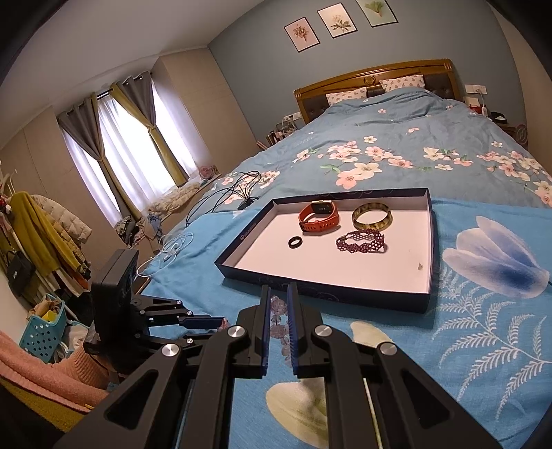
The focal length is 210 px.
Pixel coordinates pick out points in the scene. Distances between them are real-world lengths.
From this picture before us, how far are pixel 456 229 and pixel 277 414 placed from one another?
0.293m

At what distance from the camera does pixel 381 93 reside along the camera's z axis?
4.772ft

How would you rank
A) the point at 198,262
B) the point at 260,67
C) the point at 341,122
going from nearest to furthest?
the point at 198,262 → the point at 341,122 → the point at 260,67

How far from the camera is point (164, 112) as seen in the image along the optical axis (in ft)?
7.067

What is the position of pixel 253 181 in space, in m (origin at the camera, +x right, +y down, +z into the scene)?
(-0.122, -0.299, 1.070)

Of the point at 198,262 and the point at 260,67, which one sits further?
the point at 260,67

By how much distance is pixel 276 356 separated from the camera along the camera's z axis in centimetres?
19.4

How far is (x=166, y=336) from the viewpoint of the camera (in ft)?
0.894

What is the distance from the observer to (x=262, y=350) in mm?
73

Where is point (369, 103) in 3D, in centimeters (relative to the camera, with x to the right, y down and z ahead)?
(80.1, -118.5, 143.9)

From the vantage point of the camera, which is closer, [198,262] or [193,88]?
[198,262]

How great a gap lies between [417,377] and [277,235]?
33.3cm

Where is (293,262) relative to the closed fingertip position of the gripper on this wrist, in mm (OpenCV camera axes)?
(22, -4, 171)

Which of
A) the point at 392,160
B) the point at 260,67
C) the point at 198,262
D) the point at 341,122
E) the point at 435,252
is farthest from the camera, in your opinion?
the point at 260,67

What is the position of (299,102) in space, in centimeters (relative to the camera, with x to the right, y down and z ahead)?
(26.4, -159.2, 208.7)

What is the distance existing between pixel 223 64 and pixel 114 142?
71.75 inches

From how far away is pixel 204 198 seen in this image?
116.2cm

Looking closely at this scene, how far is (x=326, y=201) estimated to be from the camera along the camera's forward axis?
344 mm

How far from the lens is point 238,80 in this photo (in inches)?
90.68

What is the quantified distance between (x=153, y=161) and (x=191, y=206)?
2.723 ft

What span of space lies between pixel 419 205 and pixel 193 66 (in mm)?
3115

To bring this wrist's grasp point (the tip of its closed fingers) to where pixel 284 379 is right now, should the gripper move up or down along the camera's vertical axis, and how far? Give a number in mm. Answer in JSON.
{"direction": "down", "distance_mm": 96}

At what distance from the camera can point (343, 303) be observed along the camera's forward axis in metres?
0.212

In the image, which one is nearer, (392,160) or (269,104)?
(392,160)

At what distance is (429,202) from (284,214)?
0.274 m

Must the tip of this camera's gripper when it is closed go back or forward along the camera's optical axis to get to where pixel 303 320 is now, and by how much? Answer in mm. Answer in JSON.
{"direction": "back", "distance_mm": 41}

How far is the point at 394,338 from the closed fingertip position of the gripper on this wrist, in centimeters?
12.0
